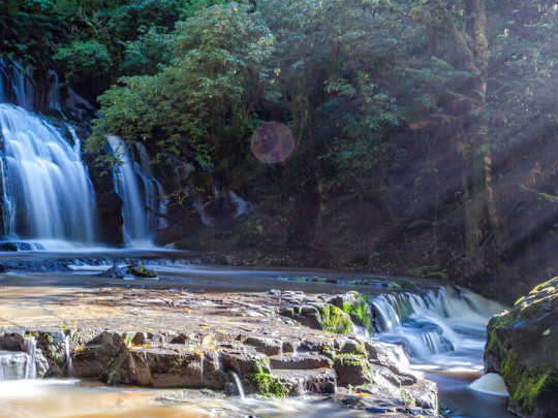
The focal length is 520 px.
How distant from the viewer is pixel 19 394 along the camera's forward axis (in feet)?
10.4

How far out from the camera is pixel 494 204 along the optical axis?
13.5 m

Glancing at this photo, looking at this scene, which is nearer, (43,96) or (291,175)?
(291,175)

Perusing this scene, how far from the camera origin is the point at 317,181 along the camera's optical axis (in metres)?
15.0

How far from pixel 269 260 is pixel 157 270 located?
4227 mm

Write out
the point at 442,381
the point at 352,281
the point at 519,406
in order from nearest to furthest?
the point at 519,406 → the point at 442,381 → the point at 352,281

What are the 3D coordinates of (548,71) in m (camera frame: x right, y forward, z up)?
(5.57, 12.96, 2.98)

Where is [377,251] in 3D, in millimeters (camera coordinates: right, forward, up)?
(2372, 14523, -1112)

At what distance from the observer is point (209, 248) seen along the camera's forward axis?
14.8 meters

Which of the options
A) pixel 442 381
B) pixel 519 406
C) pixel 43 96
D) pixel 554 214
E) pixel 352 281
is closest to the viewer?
pixel 519 406

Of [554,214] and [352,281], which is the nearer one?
[352,281]

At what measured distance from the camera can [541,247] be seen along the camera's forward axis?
1330 cm

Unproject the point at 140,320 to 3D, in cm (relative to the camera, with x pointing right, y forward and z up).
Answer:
(-122, 434, -97)

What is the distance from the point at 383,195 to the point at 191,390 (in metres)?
12.0

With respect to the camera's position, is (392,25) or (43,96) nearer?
(392,25)

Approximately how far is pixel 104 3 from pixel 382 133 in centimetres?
1281

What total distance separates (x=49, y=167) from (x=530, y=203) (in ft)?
39.3

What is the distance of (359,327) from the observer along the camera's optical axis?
653 cm

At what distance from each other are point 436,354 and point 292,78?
910 cm

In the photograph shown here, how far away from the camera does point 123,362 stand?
3.51 metres

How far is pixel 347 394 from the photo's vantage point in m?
3.63

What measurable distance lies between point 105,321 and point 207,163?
37.2ft

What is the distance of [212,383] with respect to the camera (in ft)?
11.6
